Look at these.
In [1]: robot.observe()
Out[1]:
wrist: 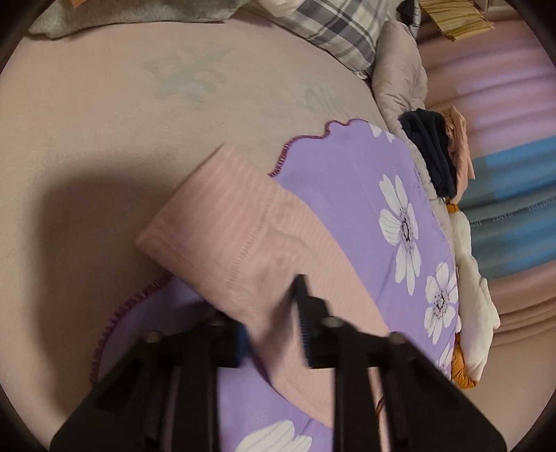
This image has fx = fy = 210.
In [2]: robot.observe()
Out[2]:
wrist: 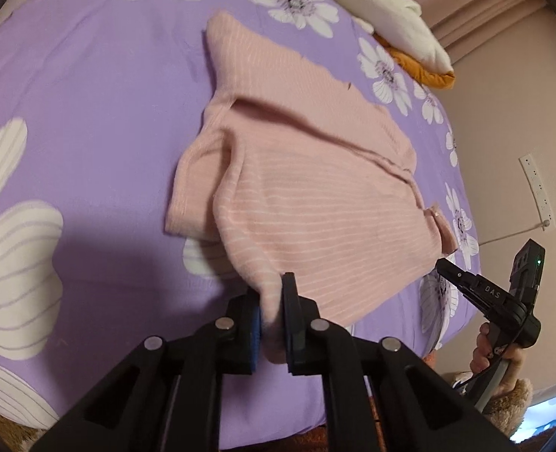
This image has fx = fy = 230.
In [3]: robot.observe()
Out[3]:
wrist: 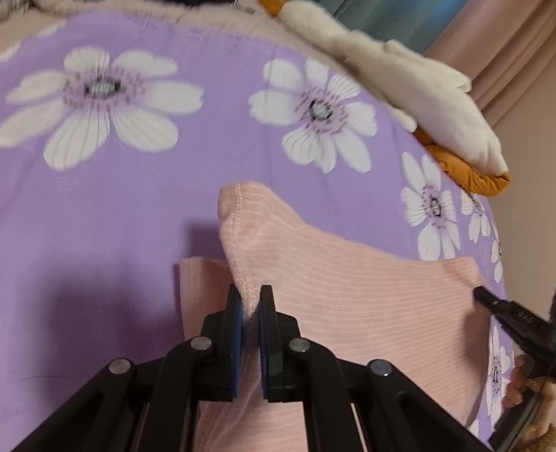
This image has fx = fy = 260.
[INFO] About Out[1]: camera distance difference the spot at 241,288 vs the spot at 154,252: 21 millimeters
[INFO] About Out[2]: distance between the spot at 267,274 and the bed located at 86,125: 144 millimeters
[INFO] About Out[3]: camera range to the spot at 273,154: 315 millimeters
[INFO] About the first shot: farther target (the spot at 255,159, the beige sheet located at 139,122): the spot at 255,159
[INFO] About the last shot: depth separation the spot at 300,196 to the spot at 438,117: 203 millimeters
